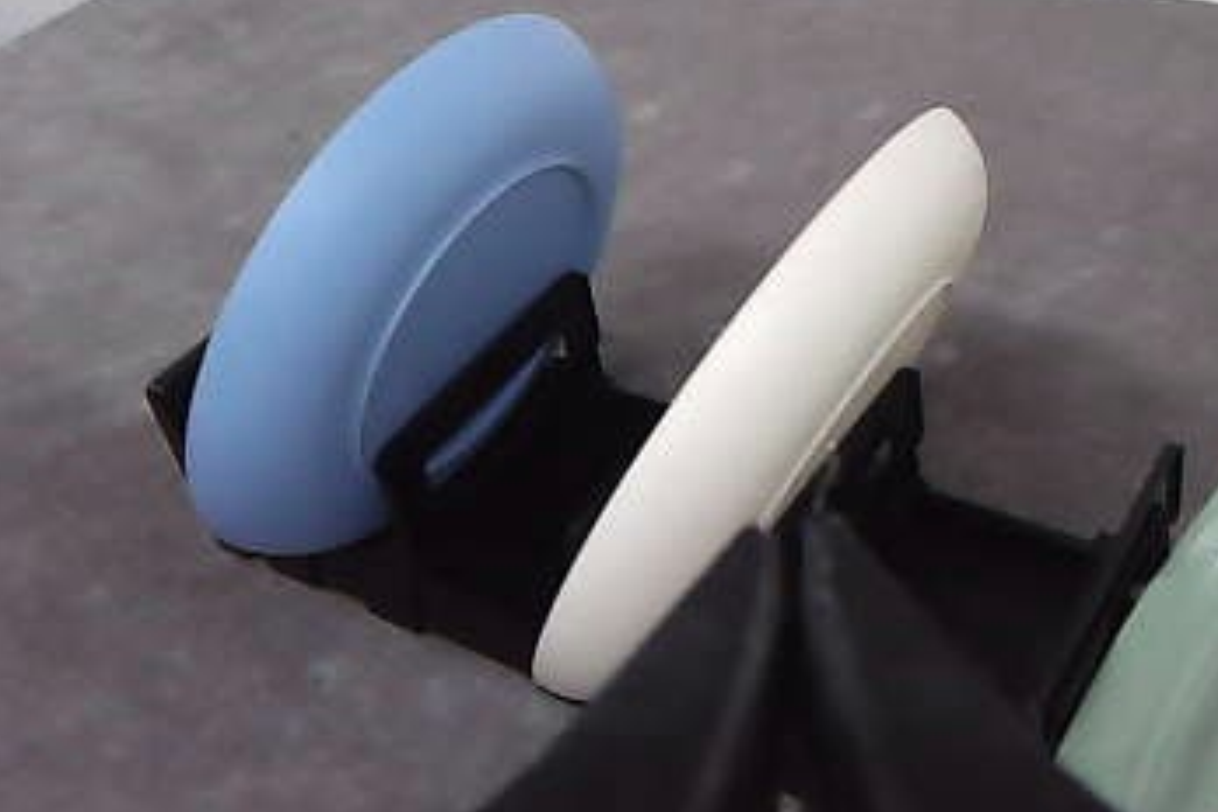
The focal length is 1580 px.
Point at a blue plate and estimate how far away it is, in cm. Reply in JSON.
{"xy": [463, 187], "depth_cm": 47.0}
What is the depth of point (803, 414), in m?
0.382
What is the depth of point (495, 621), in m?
0.516
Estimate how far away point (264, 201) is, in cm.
78.2
